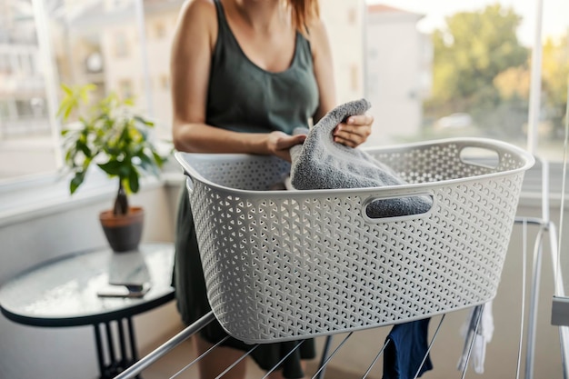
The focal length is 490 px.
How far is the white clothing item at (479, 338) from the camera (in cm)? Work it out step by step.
Edge pixels: (486, 303), (478, 373)
Real size ≈ 11.7 cm
Apparent size = √((486 - 478)² + (373 - 303)²) = 70 px
Distance from the camera = focal length · real size / apparent size = 490 · 11.7 / 70 = 81.9 cm
